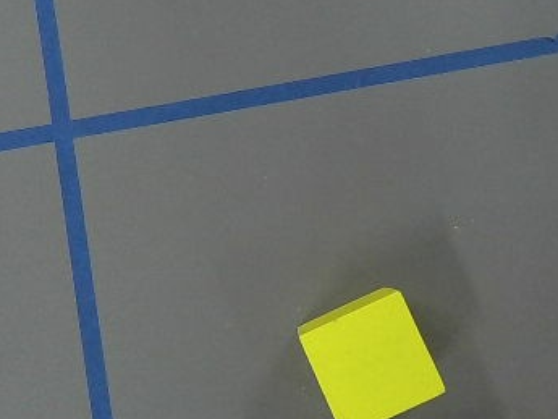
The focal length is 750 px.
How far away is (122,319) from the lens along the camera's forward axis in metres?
0.391

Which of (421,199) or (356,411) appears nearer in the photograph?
(356,411)

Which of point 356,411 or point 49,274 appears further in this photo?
point 49,274

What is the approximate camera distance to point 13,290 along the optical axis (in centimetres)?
39.3

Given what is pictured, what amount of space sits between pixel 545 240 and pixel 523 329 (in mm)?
47

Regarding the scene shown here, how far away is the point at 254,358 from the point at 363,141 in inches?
4.95

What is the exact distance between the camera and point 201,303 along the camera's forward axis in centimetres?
39.1

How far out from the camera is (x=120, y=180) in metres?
0.396

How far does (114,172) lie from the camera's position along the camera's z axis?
39.6 cm

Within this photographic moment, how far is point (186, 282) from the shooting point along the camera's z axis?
1.287ft

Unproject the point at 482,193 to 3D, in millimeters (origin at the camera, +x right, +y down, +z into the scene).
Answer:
(107, -9, 394)

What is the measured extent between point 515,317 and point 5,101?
29.1cm

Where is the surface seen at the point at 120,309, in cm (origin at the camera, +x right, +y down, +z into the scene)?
(-8.2, 5.2, 39.1)

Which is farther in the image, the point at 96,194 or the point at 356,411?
the point at 96,194

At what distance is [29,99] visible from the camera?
39.9 centimetres

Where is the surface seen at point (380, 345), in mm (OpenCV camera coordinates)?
(46, 61, 341)

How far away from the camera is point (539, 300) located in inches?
15.35

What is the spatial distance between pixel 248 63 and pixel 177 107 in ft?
0.147

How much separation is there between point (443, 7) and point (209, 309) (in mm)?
204

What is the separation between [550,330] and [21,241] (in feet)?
0.910

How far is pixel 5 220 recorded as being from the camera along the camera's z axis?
1.295ft
